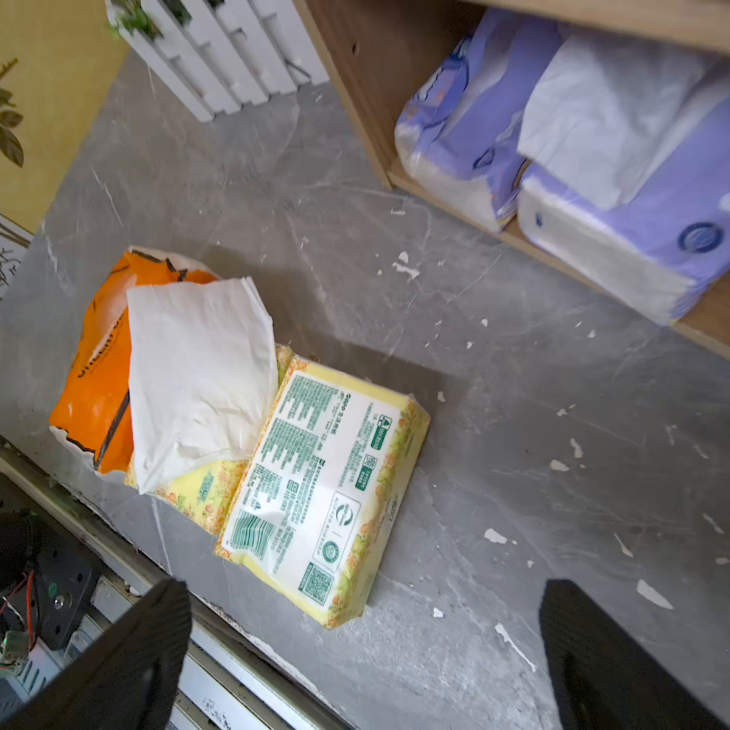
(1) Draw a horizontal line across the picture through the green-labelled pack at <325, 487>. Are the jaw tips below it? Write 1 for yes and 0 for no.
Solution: 1
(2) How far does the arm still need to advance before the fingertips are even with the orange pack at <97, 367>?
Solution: About 0.200 m
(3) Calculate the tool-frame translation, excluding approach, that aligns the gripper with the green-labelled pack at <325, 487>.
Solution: Left 0.020 m, down 0.074 m
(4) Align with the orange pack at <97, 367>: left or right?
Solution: Left
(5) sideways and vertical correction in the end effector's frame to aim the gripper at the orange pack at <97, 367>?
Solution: Left 0.191 m, down 0.044 m
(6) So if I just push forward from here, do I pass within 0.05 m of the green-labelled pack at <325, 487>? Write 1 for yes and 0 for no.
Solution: 0
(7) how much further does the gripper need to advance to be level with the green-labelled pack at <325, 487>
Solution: About 0.118 m
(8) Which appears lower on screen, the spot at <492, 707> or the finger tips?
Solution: The spot at <492, 707>
